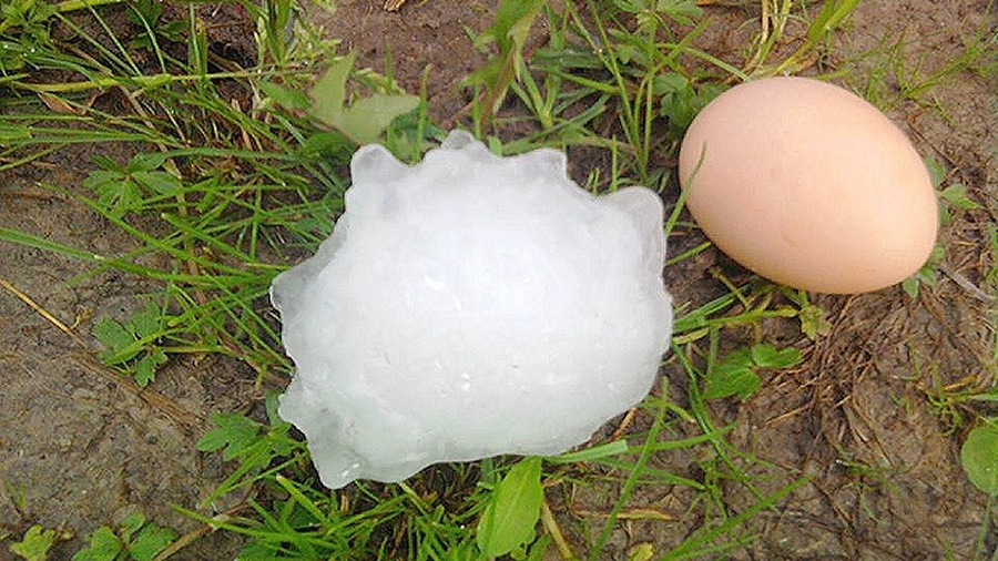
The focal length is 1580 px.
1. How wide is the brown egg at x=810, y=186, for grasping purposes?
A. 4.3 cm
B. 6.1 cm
A
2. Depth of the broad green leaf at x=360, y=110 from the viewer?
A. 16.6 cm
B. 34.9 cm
B
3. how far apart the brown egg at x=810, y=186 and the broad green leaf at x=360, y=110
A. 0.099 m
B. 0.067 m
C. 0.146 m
A
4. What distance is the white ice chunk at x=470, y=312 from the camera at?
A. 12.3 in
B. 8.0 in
A
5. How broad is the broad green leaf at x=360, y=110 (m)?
0.017 m
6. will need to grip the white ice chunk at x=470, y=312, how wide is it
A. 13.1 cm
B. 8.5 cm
B
